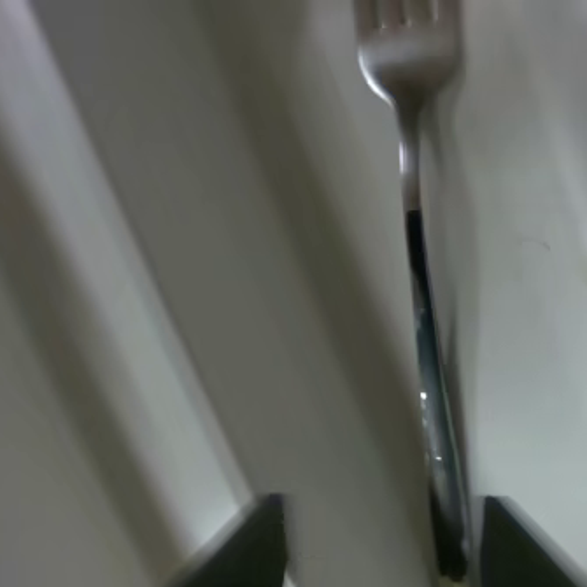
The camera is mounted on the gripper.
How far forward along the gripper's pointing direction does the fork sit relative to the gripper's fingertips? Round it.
about 8 centimetres
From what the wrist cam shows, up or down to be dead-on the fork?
up
